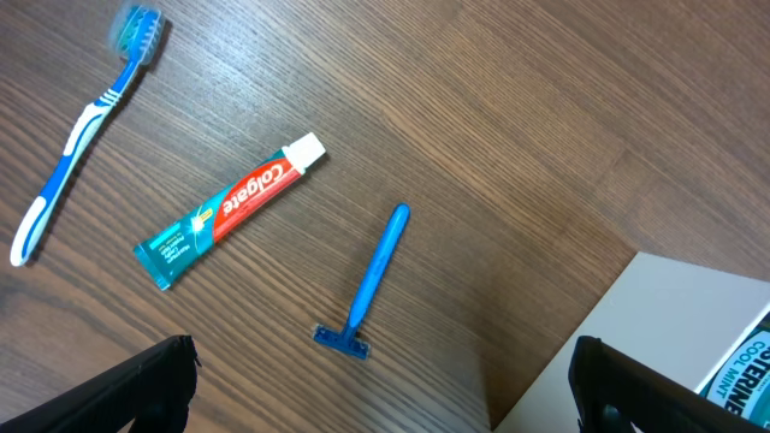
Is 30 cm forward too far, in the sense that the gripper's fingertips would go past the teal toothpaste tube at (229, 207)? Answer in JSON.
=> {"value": true}
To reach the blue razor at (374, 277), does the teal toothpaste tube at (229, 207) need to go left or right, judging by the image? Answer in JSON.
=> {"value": "right"}
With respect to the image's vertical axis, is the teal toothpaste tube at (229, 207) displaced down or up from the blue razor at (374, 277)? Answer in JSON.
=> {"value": "up"}
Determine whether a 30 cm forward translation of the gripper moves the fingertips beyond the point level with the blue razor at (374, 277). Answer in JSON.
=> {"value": true}
